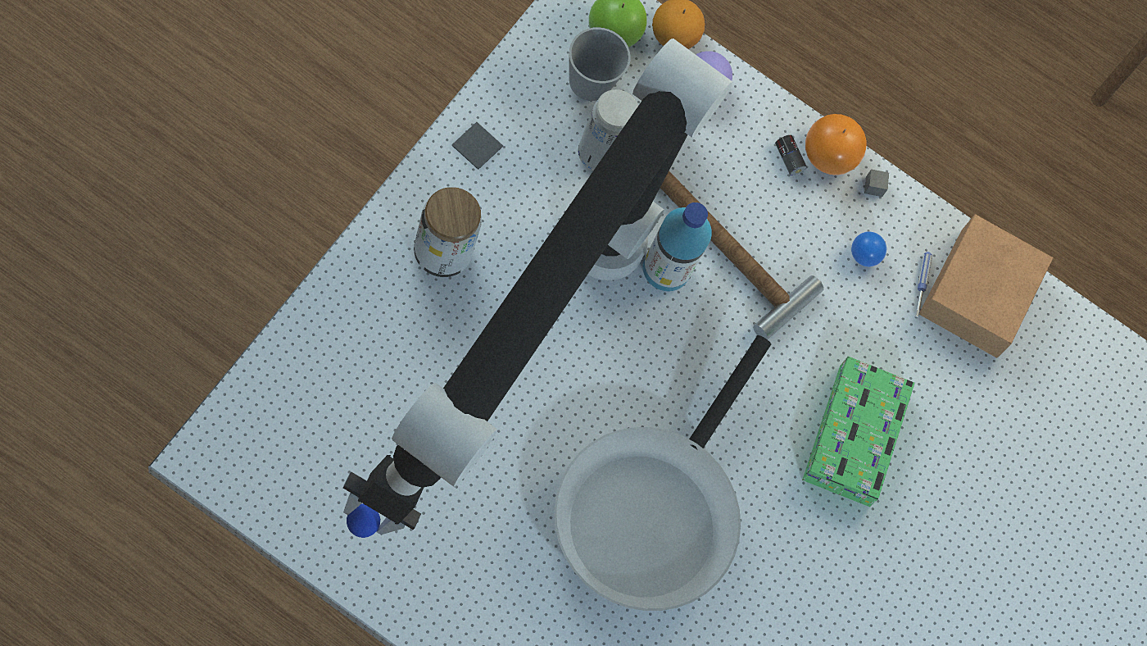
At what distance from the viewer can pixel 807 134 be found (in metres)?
2.983

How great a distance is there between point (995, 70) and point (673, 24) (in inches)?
49.05

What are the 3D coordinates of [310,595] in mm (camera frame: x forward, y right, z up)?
(3497, -422, -438)

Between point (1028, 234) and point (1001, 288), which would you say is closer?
point (1001, 288)

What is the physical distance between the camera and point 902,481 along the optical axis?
9.406 feet

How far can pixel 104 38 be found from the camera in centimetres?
377.8

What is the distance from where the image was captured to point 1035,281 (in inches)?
115.56

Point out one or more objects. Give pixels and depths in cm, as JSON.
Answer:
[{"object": "ball", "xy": [363, 521], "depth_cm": 253.9}, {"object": "block", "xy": [877, 183], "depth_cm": 298.6}]

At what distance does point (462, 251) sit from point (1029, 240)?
1498 mm

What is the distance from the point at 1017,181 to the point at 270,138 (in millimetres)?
1350

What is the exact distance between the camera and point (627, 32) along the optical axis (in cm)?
296.6

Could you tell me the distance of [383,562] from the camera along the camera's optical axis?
2719 millimetres

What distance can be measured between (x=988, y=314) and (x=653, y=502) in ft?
1.720

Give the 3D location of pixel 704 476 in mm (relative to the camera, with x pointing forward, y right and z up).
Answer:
(2804, 168, -198)

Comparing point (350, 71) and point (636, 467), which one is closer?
point (636, 467)

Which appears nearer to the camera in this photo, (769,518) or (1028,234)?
(769,518)

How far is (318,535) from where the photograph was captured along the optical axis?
2717mm

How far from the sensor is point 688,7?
9.807 feet
